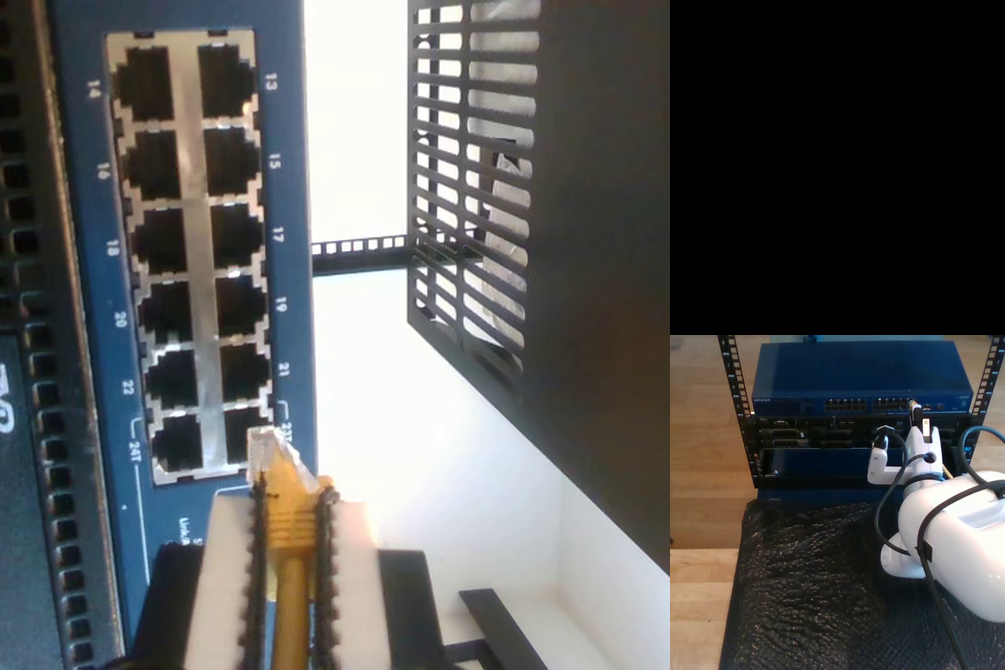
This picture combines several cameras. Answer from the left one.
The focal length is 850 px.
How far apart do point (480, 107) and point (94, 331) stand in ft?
1.097

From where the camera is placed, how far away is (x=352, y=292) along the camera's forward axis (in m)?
1.661

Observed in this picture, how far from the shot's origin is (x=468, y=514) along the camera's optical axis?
277.2 centimetres

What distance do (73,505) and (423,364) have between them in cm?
234.8

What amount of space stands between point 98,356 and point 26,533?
0.114 feet

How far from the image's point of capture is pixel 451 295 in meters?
0.513

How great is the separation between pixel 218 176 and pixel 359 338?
2.149 meters

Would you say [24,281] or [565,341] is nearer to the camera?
[24,281]

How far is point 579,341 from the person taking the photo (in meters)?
0.367

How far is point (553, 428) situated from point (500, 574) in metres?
2.796

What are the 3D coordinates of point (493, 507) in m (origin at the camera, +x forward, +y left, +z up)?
(2.808, -0.516, -0.562)

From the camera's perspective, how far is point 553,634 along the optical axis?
326.3 centimetres

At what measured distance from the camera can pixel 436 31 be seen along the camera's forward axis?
494mm

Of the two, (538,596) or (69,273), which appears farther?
(538,596)

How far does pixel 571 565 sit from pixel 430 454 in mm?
1047

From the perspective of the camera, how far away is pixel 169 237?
153 millimetres

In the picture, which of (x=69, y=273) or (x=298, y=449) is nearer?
(x=69, y=273)

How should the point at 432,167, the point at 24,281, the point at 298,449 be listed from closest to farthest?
the point at 24,281
the point at 298,449
the point at 432,167

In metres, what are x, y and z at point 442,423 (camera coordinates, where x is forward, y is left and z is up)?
(2.600, -0.324, -0.269)

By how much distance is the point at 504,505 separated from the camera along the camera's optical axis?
282.0 cm

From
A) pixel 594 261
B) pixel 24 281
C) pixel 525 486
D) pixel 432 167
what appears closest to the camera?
pixel 24 281

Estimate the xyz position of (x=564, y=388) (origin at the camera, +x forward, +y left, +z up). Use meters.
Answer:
(0.386, -0.102, -0.024)

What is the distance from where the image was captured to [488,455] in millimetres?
2704
